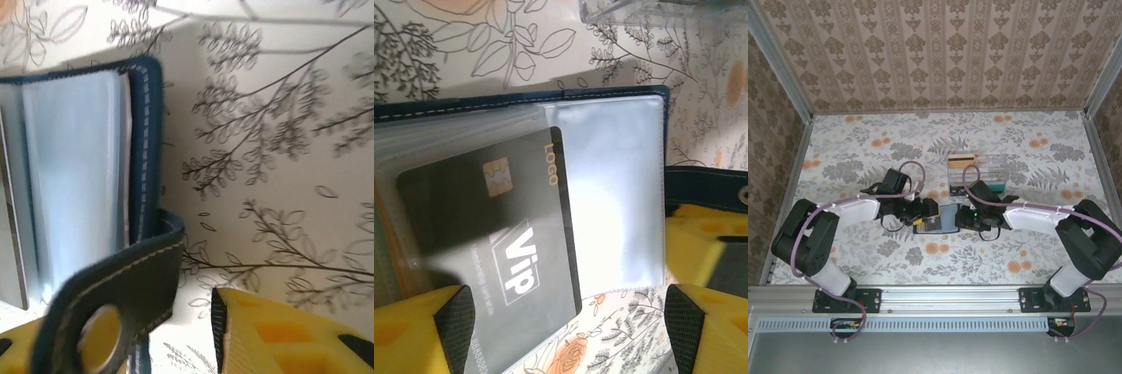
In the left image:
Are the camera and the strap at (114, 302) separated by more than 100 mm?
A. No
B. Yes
A.
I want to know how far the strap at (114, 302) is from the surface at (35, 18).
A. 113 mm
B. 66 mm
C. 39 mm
A.
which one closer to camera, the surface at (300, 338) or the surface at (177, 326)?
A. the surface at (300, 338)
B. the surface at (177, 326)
A.
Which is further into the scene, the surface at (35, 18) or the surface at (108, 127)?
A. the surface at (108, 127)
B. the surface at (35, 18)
B.
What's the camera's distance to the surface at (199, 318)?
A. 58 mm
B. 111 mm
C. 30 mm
B.
